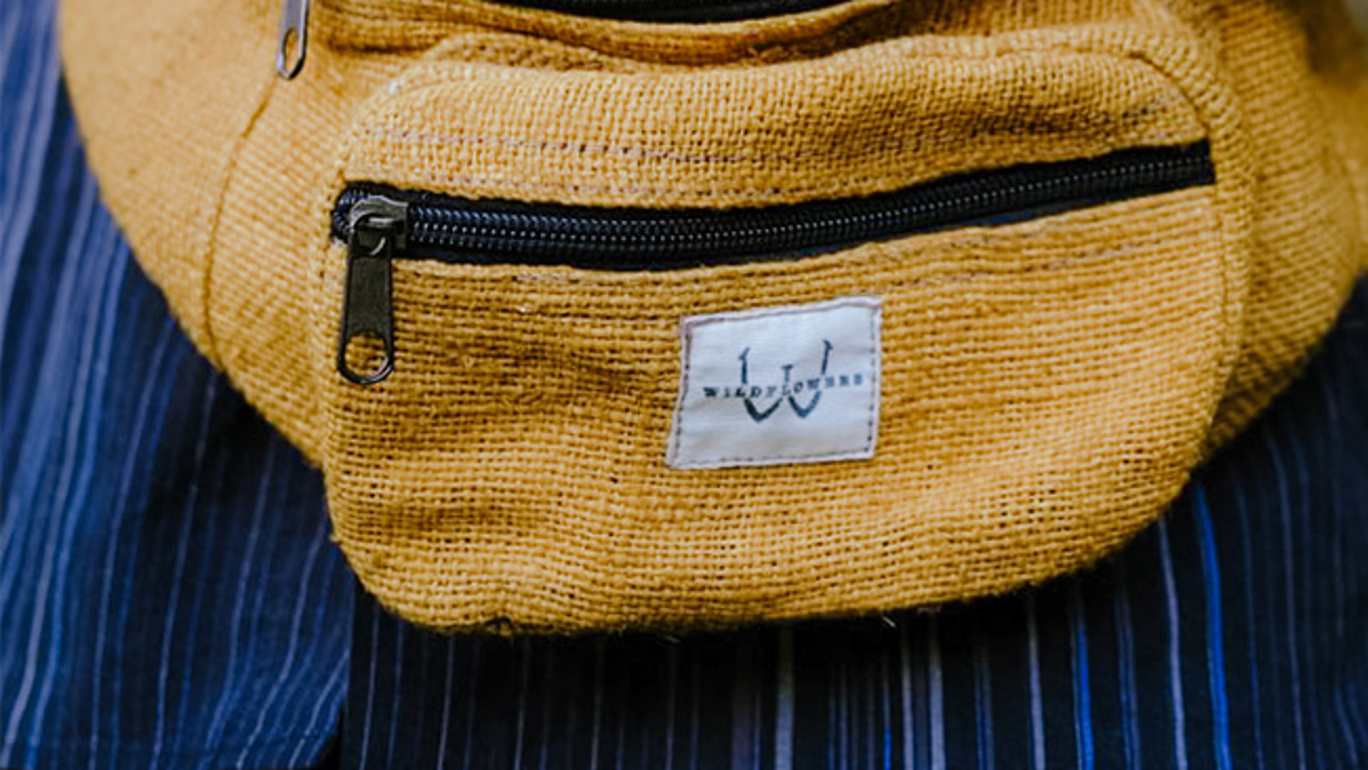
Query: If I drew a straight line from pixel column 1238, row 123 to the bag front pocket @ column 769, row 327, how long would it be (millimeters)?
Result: 80
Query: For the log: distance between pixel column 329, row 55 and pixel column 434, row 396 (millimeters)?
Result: 56
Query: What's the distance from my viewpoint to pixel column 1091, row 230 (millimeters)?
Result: 434
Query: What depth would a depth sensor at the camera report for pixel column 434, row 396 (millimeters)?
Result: 418
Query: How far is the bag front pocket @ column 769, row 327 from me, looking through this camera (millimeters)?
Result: 418
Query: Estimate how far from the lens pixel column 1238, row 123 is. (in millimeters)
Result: 440
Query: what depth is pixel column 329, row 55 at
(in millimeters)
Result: 439
